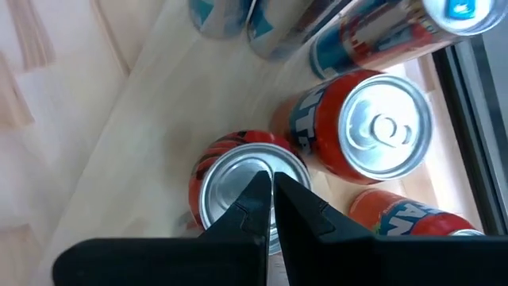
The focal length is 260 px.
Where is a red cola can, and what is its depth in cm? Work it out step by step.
Location: (355, 123)
Opposite edges: (335, 79), (375, 182)
Span in pixels = √((375 - 335)² + (182 - 79)²) = 110 px
Real span ≈ 5.9 cm
Distance = focal length · real span / span in pixels = 260 · 5.9 / 110 = 13.9 cm
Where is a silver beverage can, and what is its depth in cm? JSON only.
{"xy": [217, 15], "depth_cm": 18.6}
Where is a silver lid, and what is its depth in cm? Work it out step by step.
Location: (385, 118)
Opposite edges: (385, 75), (385, 179)
Span in pixels = 179 - 75 = 104 px
Real span ≈ 5.4 cm
Distance = focal length · real span / span in pixels = 260 · 5.4 / 104 = 13.5 cm
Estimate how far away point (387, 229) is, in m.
0.237
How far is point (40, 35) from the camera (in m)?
0.251
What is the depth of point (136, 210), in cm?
23.0
